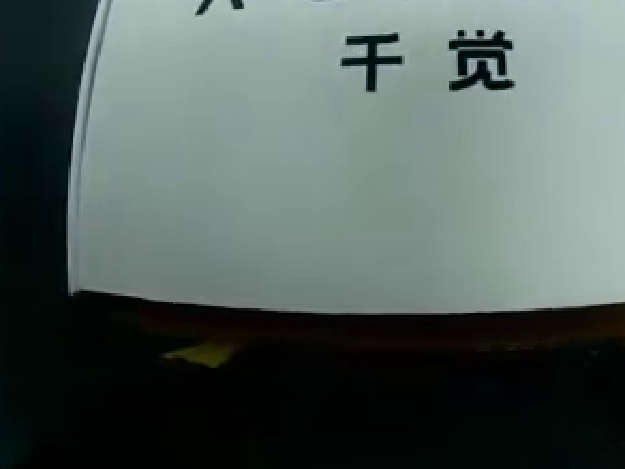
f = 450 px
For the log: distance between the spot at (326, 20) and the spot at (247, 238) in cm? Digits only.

5.3

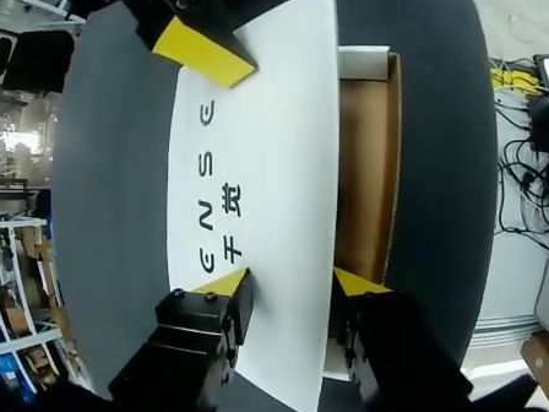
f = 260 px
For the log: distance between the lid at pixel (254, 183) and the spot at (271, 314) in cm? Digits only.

6.2

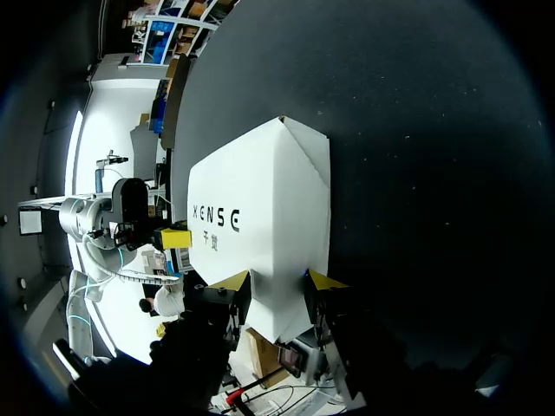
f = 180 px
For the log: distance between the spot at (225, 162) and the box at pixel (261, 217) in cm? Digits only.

6.5

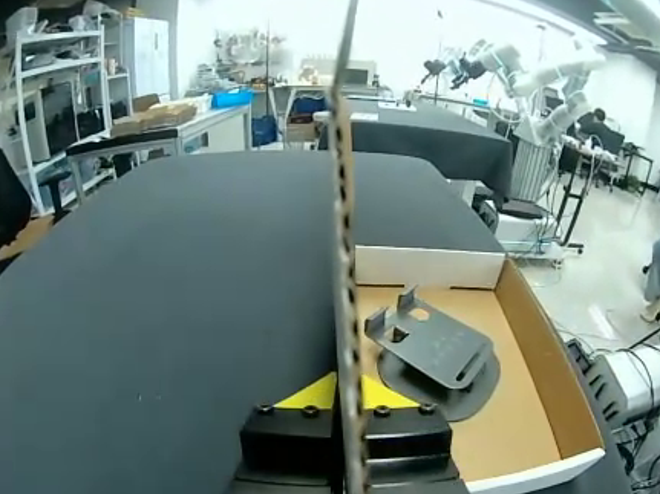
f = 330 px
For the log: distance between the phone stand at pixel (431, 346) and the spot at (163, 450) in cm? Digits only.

19.6

